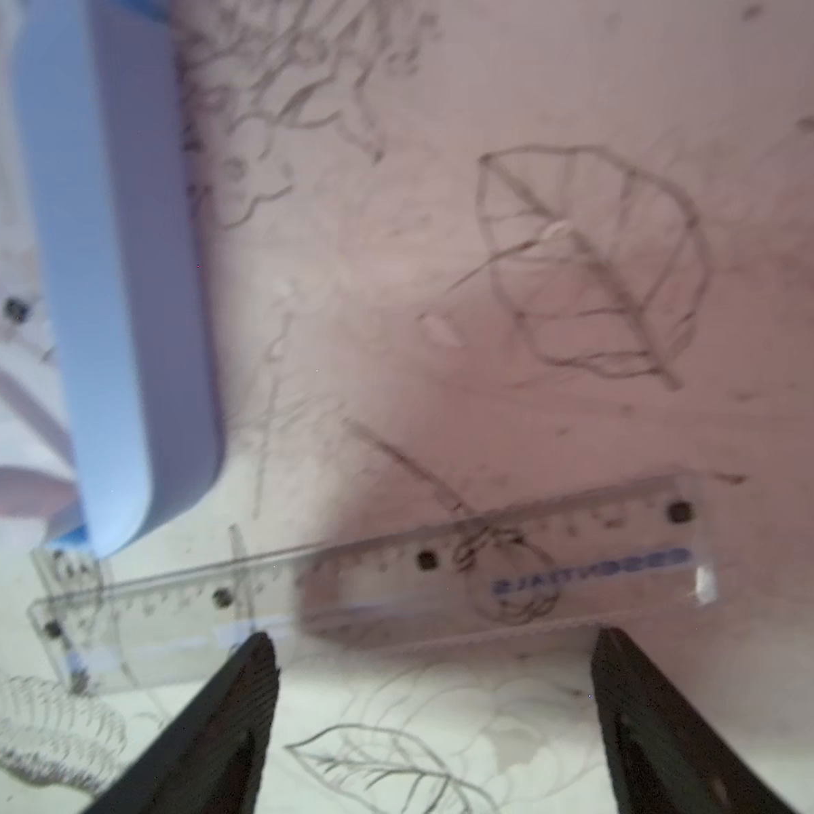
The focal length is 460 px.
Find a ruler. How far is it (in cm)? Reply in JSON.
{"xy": [589, 557], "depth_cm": 9.3}
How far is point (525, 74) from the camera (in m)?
0.08
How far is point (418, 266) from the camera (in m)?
0.09
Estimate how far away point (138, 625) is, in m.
0.11
